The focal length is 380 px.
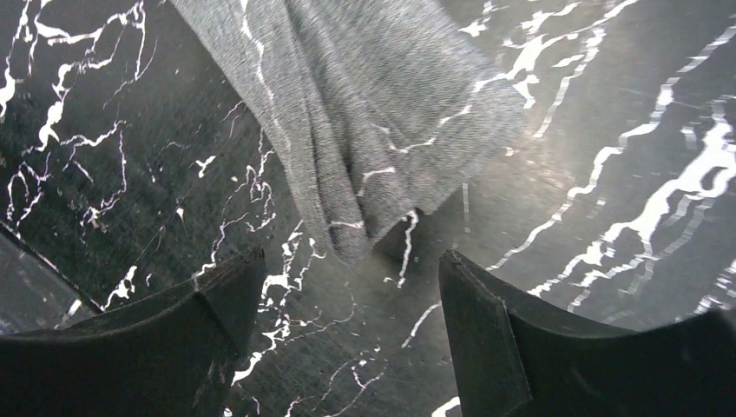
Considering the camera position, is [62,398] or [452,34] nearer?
[62,398]

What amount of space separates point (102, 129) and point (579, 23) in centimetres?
26.9

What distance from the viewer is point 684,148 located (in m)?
0.183

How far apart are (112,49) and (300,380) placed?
22.9 centimetres

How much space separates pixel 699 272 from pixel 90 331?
0.843 feet

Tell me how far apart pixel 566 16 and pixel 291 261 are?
19.4 centimetres

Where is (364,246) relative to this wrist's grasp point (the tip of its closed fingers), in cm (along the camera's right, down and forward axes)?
(0.6, -0.1, 3.2)

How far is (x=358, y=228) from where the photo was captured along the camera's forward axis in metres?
0.177

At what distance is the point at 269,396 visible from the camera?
0.818ft

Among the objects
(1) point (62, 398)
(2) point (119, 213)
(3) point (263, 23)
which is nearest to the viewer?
(1) point (62, 398)

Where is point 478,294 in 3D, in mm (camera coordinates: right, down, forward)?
(29, 22, 100)

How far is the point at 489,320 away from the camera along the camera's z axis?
0.302ft

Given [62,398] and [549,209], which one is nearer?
[62,398]

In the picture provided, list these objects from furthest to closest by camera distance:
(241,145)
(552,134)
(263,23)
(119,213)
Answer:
(119,213) > (241,145) > (552,134) > (263,23)

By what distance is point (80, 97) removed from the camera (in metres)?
0.223

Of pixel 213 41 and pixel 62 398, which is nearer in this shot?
pixel 62 398

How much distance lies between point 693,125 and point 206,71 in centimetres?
25.3

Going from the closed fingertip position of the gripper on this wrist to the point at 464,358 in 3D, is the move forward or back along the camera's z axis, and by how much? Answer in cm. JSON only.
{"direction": "back", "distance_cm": 3.5}

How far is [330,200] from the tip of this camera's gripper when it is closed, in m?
0.038

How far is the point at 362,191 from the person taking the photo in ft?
0.578

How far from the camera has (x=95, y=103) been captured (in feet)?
0.731

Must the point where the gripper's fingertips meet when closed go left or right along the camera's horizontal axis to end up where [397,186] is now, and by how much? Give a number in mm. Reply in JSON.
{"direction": "right", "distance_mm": 21}

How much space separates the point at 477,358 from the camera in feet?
0.333

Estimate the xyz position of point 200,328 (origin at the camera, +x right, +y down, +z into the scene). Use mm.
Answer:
(-42, 29, 95)

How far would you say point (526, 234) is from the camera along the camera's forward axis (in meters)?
0.203

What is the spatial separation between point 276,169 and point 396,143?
0.074 m

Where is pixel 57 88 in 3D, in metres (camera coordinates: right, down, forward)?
(-0.187, -0.075, 0.224)
